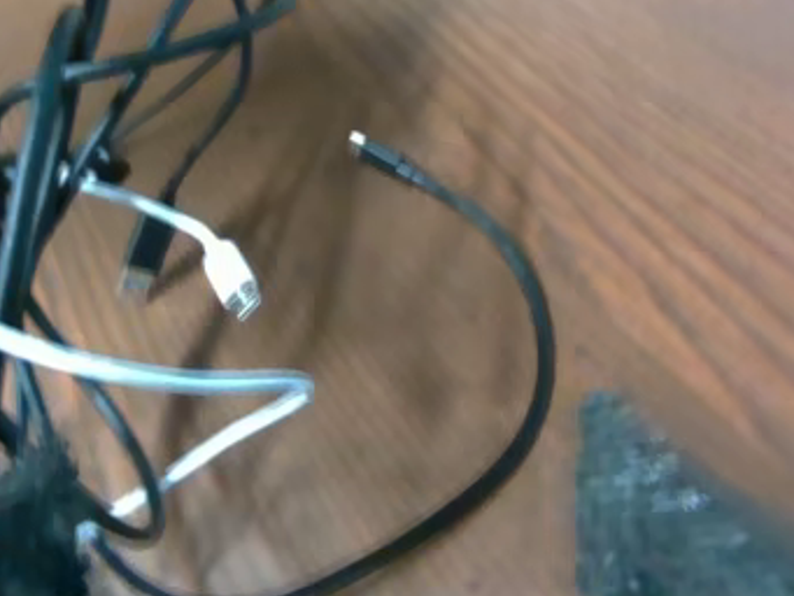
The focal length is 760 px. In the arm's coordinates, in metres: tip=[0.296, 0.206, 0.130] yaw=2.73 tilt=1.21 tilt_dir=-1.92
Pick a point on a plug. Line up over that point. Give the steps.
Plug: at (229, 271)
Where the gripper would land: below the picture
Offset right in the picture: about -0.050 m
Offset up in the picture: about 0.141 m
Picture right, in the arm's axes = (cos(yaw), sin(yaw)) = (cos(2.73), sin(2.73)) = (-0.916, 0.400)
Picture up, in the arm's axes = (-sin(yaw), cos(yaw)) = (-0.400, -0.916)
Move = offset right * picture right + offset up * picture up = -0.050 * (-0.916, 0.400) + 0.141 * (-0.400, -0.916) = (-0.011, -0.149) m
New position = tip + move = (0.296, 0.206) + (-0.011, -0.149) = (0.285, 0.057) m
Distance to move = sqrt((-0.011)^2 + (-0.149)^2) = 0.149 m
Lined up before moving (within 0.02 m)? 0.149 >= 0.02, so no
